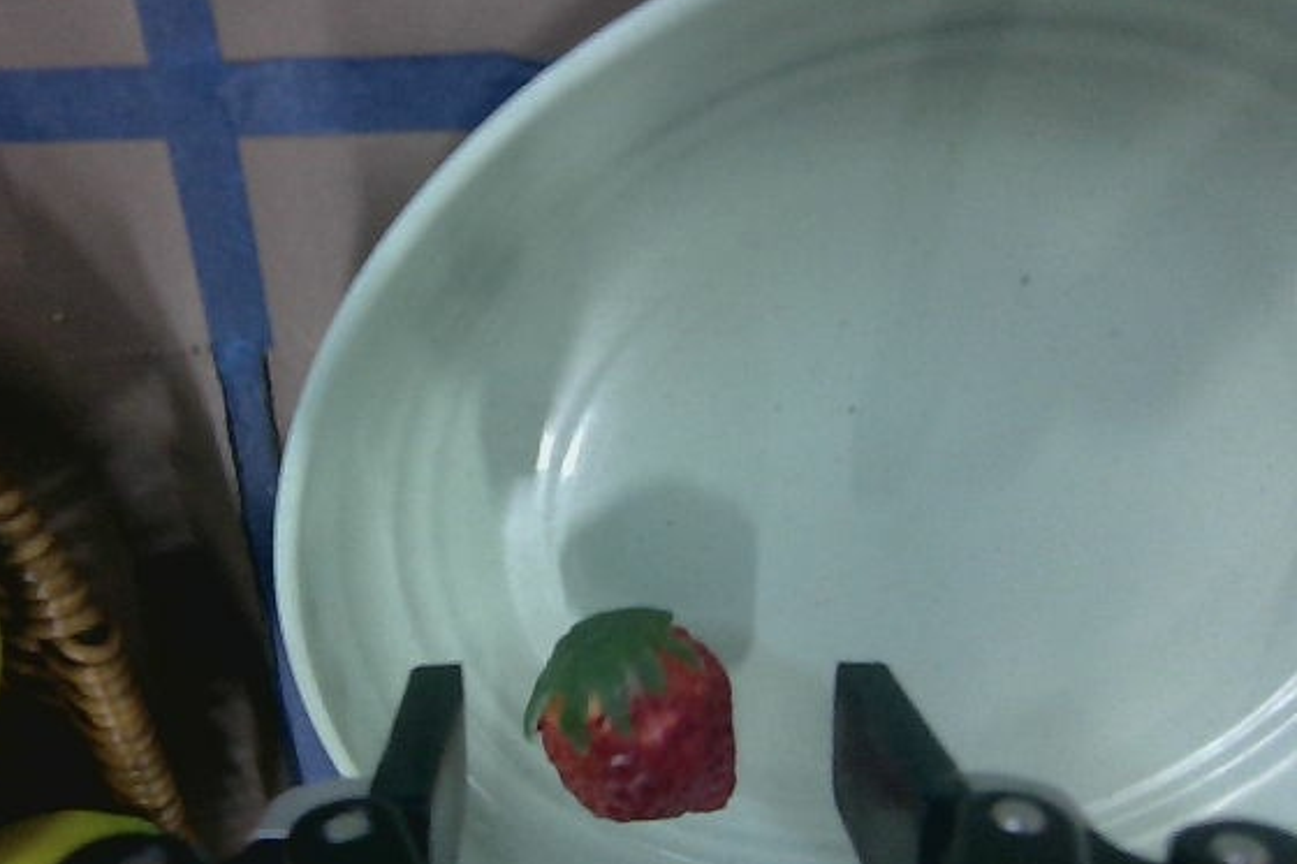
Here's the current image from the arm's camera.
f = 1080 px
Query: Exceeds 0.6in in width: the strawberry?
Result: yes
